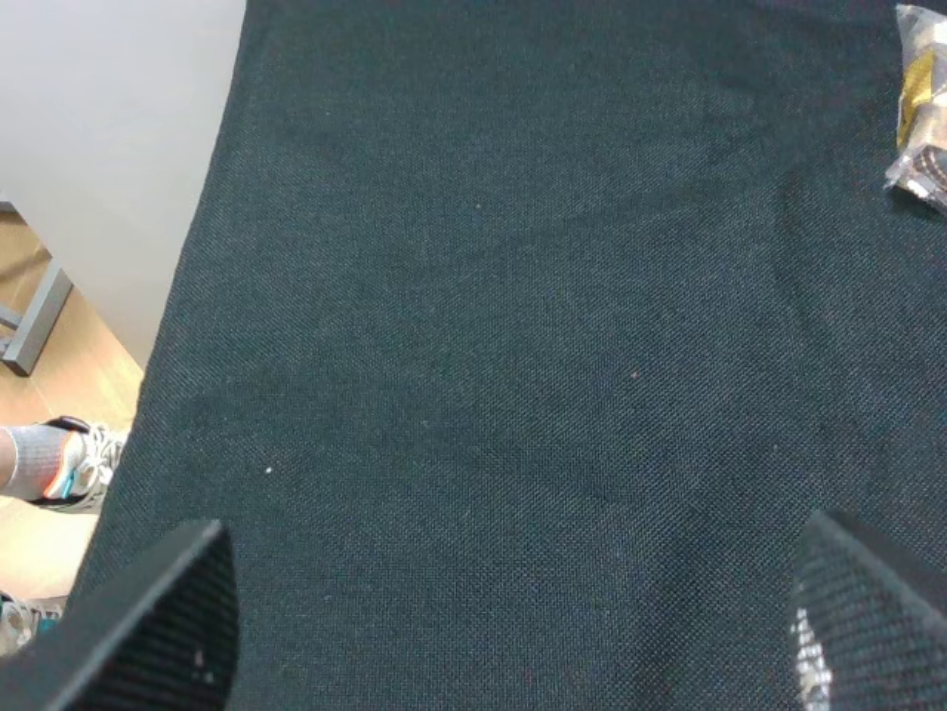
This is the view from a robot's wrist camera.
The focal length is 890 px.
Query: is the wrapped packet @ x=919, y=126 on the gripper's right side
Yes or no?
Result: Yes
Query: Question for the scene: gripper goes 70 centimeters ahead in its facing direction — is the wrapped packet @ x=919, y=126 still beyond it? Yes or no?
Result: No
